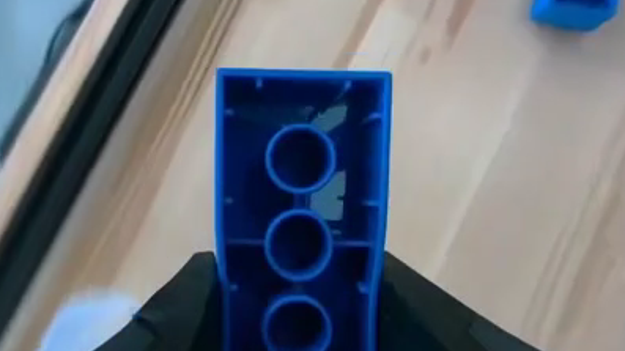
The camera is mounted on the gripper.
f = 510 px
closer: the spot at pixel (162,79) or the spot at pixel (238,318): The spot at pixel (238,318)
depth of the spot at pixel (68,222): 255 mm
distance from camera to the spot at pixel (95,38): 258 mm
